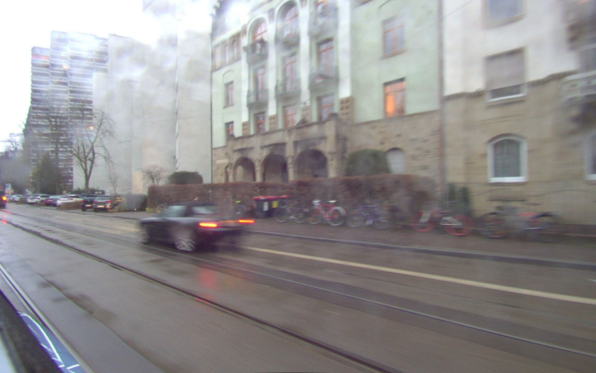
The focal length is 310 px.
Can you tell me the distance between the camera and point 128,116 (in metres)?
49.1

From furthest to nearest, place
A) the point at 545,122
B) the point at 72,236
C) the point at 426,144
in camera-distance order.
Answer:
the point at 426,144, the point at 545,122, the point at 72,236

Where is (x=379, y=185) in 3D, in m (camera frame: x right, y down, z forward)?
(3.13, 0.01, 11.23)

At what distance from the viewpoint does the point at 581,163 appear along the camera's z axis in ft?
38.7

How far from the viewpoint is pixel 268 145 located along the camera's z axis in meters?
20.6

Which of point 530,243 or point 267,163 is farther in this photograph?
point 267,163

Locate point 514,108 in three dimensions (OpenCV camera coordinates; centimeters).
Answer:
(964, -324, 1350)

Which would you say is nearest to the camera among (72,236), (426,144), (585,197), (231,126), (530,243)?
(530,243)

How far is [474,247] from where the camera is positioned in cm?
878

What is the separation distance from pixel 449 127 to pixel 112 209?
25960 mm

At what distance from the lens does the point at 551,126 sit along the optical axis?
12536 mm

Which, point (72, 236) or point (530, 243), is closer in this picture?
point (530, 243)

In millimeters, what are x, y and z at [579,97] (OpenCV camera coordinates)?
(10583, -3143, 11446)

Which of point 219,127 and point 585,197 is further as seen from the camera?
point 219,127

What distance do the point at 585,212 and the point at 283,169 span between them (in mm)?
15787

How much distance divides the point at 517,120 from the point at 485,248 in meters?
7.71

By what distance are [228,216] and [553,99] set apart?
13.5 metres

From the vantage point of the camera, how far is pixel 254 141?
21.6m

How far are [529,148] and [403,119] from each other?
5.76 meters

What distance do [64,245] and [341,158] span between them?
13.8m

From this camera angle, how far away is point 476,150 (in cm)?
1445

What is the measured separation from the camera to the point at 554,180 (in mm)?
12350

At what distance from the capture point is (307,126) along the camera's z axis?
18350 millimetres
